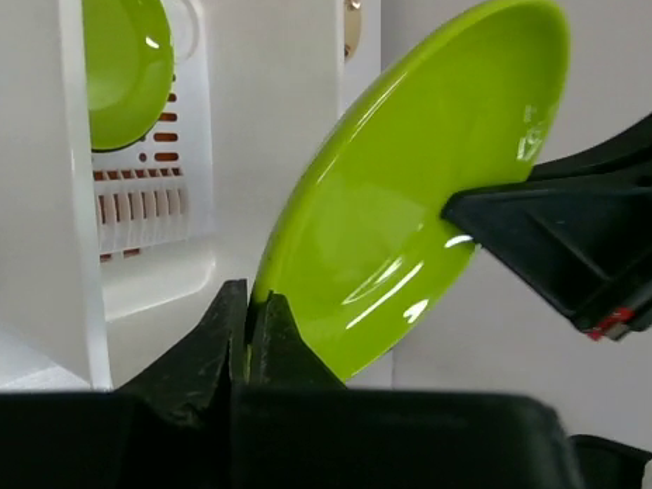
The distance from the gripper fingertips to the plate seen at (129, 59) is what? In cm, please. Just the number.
34.7
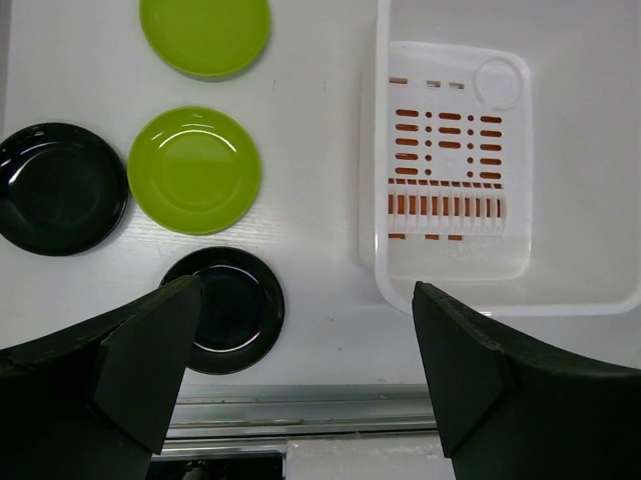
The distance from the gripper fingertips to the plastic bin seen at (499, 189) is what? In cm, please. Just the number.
44.2
